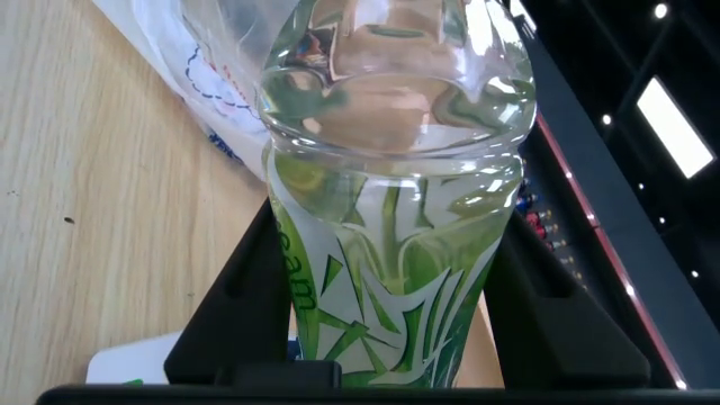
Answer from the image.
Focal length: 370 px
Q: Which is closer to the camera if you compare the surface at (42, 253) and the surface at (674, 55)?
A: The surface at (42, 253).
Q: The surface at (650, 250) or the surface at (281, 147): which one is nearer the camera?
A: The surface at (281, 147).
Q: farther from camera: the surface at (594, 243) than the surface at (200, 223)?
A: Yep.
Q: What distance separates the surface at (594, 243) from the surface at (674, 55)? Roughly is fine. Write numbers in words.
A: One thousand six hundred two millimetres.
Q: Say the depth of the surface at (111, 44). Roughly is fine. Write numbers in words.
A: Two hundred fifty-four millimetres.
